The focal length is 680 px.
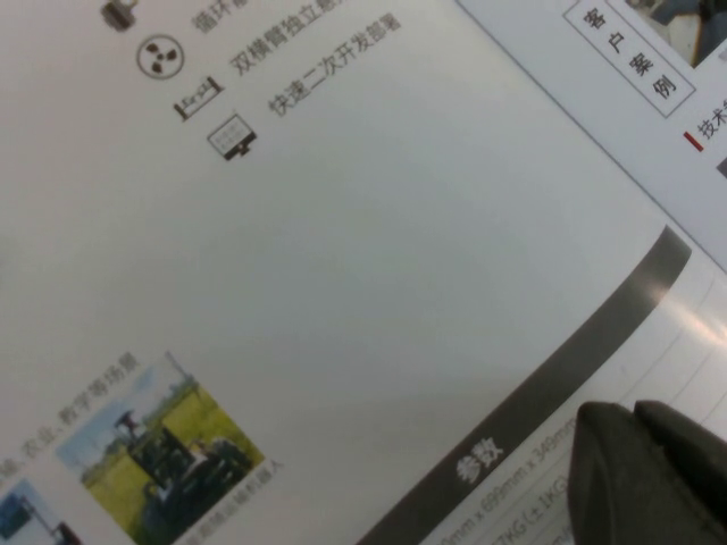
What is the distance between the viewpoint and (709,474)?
88 mm

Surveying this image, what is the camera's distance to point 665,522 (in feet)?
0.249

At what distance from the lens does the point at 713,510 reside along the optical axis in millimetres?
85

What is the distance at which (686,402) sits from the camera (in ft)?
0.453

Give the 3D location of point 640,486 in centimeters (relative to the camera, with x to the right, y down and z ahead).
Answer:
(3.4, 2.5, 8.3)

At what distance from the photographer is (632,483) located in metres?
0.084

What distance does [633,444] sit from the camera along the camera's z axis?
0.094 m

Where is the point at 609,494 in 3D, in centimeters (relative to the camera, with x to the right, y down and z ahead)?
(3.1, 2.6, 8.5)

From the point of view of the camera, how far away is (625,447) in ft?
0.305

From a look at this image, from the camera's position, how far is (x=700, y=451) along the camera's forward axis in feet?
0.303

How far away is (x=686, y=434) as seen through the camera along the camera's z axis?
97 millimetres

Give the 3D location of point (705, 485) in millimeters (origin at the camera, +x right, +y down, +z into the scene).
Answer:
(44, 26, 88)
